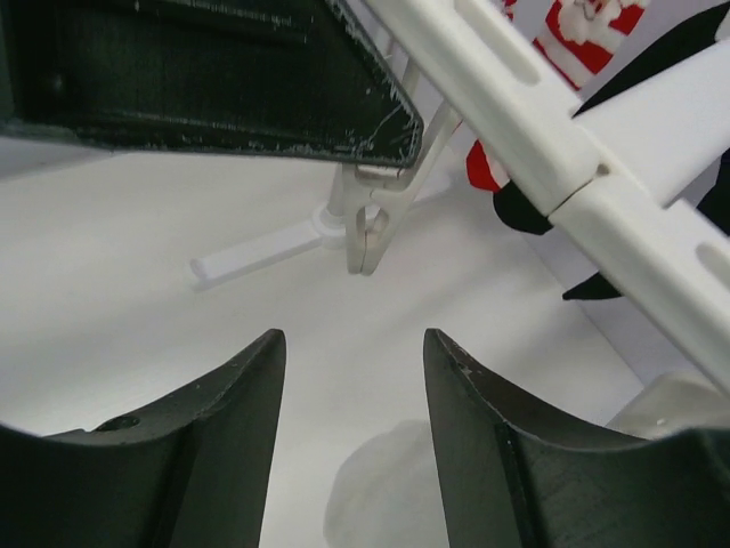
**Question:** Of pixel <237, 246> and the clip at <363, 228>, which has the smaller depth?
**Answer:** clip at <363, 228>

**Question:** Of pixel <307, 256> and pixel <121, 105>, which has the smaller depth?
**Answer:** pixel <121, 105>

**Question:** Quick one: depth of pixel <349, 62>? [cm] Number only.
**Answer:** 9.2

